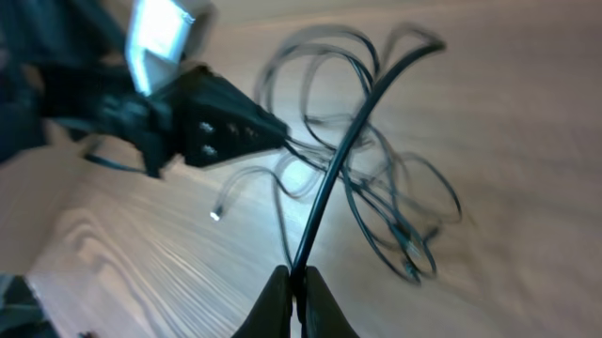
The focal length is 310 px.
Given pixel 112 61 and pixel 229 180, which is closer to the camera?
pixel 112 61

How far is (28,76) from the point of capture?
0.22 meters

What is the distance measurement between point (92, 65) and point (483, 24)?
0.45 m

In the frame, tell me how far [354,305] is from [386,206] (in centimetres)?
12.5

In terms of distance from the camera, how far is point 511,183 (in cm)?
31.8

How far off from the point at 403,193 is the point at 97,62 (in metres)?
0.34

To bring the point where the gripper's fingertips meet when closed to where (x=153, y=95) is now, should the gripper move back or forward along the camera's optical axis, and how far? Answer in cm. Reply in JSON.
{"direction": "forward", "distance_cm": 11.8}

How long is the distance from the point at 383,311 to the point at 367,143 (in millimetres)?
213

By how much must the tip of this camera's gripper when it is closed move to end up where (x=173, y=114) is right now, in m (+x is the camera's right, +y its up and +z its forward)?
(-0.087, 0.073, 0.119)

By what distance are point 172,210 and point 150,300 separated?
0.536 feet

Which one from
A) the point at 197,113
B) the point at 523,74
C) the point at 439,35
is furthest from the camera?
the point at 439,35

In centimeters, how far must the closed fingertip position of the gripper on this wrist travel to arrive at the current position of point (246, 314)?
38.0

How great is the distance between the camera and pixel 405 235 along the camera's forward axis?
1.164 ft

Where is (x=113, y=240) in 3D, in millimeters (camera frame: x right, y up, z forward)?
(-405, -159, 663)

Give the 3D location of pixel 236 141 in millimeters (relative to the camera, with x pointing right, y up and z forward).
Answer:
(-49, 22, 243)

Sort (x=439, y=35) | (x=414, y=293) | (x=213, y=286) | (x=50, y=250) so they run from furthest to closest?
(x=50, y=250) > (x=213, y=286) > (x=439, y=35) > (x=414, y=293)

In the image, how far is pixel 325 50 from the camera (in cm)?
53.2

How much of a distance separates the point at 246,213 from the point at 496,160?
0.35 m

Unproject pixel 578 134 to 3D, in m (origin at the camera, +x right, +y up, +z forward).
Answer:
(0.282, 0.034, 0.304)

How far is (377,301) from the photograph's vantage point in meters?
0.34

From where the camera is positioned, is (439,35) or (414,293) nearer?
(414,293)

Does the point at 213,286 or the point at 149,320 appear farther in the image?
the point at 149,320

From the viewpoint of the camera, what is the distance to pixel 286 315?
67 mm

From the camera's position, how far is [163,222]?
1.949 feet

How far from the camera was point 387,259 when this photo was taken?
356 mm

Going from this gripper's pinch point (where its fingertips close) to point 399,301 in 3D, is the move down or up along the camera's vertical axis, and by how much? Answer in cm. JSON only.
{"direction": "down", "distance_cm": 11.2}

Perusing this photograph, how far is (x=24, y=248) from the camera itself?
2.646 feet
